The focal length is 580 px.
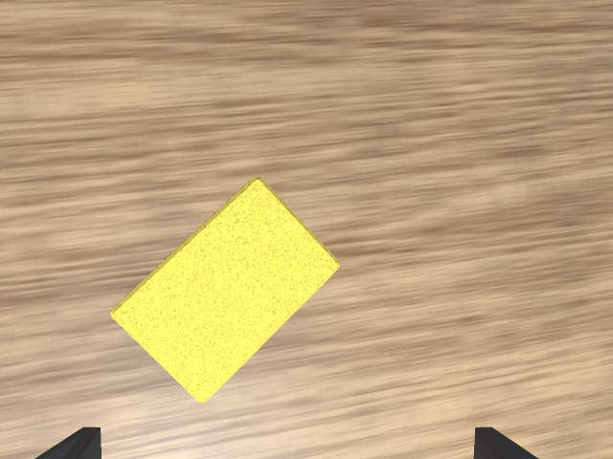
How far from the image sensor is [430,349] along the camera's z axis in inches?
13.93

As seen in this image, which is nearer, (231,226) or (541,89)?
(231,226)

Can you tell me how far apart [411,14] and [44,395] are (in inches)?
11.98

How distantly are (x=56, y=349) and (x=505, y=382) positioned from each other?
0.876 feet

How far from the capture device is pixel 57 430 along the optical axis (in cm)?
30.7

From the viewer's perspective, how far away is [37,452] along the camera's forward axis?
0.999ft

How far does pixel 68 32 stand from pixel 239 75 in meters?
0.09

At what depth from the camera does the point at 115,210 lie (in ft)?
1.03

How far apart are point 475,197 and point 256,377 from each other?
0.571 ft

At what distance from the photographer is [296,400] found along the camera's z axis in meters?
0.34

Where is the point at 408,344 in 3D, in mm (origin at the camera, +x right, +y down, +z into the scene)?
(62, 70, 351)

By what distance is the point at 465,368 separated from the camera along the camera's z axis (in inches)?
14.11

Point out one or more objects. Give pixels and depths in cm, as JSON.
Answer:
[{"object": "sponge", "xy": [226, 289], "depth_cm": 29.9}]

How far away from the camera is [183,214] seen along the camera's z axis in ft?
1.06

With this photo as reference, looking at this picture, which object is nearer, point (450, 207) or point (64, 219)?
point (64, 219)

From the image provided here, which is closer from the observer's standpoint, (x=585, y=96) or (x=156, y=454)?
(x=156, y=454)

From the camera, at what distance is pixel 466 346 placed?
0.36 meters

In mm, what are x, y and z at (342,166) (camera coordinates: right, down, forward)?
(21, -37, 344)
